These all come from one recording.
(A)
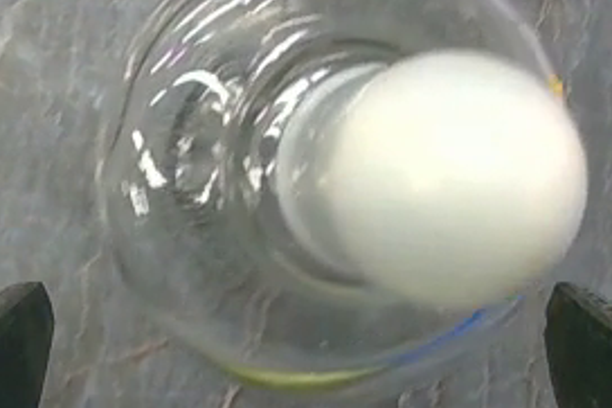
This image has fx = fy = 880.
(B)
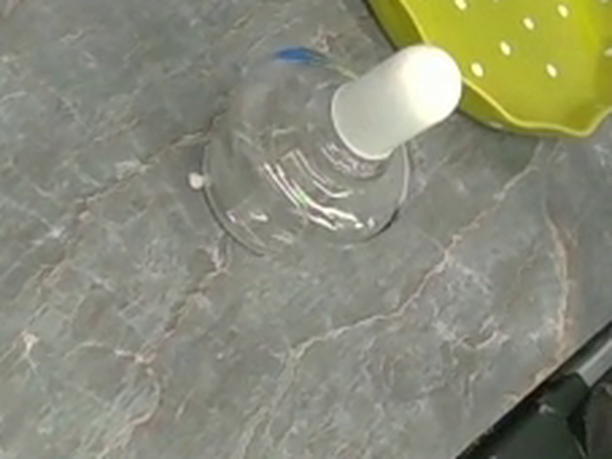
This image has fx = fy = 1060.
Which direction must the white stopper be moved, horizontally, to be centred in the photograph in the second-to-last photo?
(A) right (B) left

B

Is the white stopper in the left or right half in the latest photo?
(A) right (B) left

A

